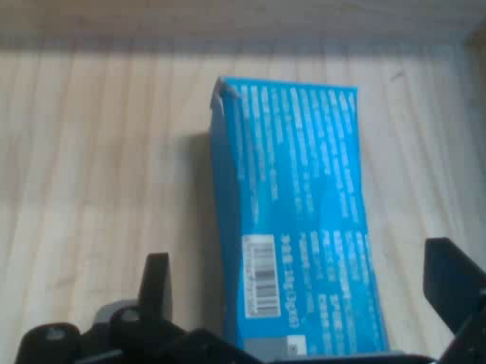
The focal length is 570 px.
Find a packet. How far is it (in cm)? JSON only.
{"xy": [295, 216], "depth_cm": 19.8}
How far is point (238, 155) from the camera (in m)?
0.212
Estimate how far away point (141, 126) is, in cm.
27.3
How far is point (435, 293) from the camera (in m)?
0.164
